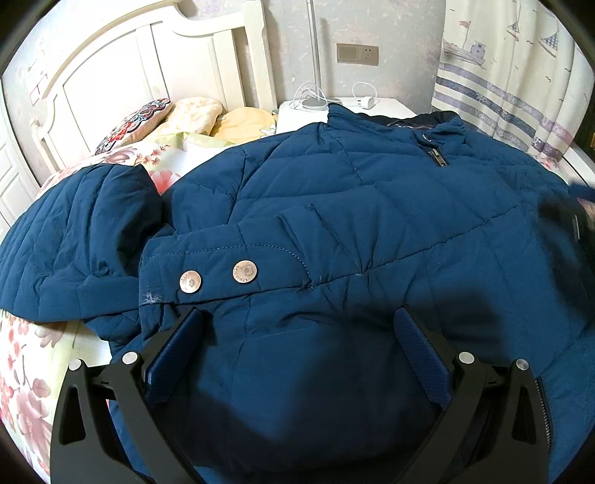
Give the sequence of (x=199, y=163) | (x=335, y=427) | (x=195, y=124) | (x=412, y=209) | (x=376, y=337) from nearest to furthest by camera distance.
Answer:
(x=335, y=427) < (x=376, y=337) < (x=412, y=209) < (x=199, y=163) < (x=195, y=124)

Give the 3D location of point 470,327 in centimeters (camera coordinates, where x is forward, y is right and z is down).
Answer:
(9.6, 9.6, 4.5)

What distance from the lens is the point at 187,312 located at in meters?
0.100

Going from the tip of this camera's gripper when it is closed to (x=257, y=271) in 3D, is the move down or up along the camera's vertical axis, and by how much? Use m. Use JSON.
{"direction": "up", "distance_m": 0.022}

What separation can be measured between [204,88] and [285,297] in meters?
0.965

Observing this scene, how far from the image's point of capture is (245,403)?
81mm

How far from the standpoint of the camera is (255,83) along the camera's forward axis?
0.717 meters

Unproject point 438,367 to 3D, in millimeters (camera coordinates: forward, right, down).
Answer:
(62, 50, 43)

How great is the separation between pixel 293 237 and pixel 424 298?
0.081 m

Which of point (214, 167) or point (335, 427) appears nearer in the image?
point (335, 427)

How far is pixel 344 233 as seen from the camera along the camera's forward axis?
13.2 centimetres

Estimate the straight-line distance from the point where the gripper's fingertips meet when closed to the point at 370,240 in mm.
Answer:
57

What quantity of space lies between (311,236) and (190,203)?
11.2 centimetres

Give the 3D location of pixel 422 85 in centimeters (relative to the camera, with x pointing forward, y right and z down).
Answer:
(72.9, 55.4, -72.1)

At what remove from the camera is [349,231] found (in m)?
0.133

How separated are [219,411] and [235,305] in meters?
0.055

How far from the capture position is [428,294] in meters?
0.111

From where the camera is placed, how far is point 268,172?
0.604ft

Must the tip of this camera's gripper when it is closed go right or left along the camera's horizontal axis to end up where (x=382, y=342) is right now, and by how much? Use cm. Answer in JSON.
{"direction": "right", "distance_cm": 4.1}

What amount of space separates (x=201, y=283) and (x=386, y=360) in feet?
0.339

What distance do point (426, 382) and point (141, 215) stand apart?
20.2 centimetres

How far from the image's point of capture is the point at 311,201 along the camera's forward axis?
15.5 centimetres

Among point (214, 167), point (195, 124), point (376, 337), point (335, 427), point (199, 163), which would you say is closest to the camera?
point (335, 427)

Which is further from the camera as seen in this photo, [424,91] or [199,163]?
[424,91]

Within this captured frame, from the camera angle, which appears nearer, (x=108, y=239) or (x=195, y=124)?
(x=108, y=239)

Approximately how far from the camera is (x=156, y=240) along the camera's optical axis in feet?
0.440

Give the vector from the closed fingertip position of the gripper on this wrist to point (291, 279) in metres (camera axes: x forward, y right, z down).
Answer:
(-0.013, -0.004, -0.018)
